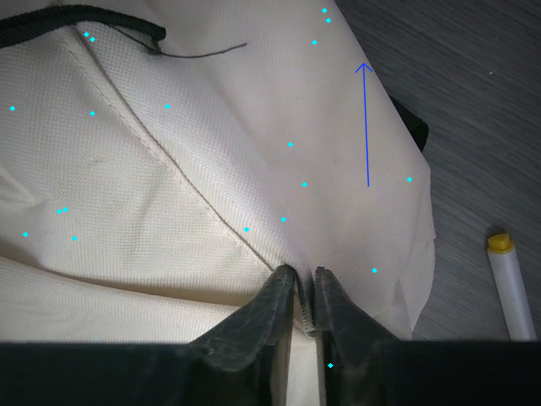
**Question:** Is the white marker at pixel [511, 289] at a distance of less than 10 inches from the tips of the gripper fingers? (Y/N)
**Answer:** Y

